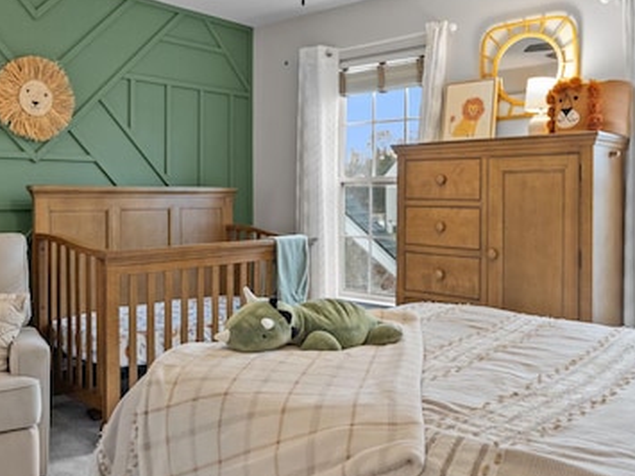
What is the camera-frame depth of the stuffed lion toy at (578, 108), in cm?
302.5
